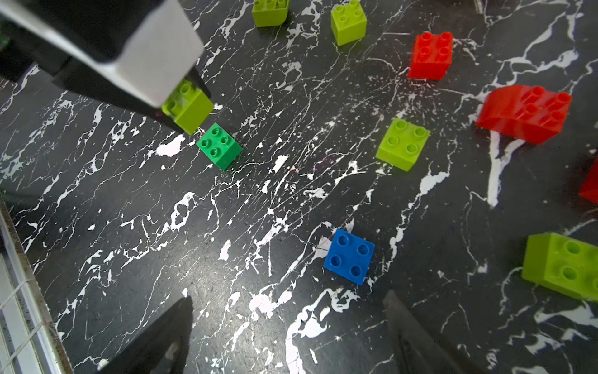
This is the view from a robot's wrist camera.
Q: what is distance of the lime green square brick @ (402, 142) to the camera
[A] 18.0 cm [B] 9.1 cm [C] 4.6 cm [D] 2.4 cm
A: [A] 18.0 cm
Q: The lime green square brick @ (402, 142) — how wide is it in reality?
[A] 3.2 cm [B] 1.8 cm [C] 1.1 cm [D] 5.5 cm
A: [A] 3.2 cm
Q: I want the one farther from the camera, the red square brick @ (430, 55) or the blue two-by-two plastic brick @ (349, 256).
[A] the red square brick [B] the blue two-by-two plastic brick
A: [A] the red square brick
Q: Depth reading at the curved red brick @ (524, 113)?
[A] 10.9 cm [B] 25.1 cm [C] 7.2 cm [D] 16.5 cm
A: [D] 16.5 cm
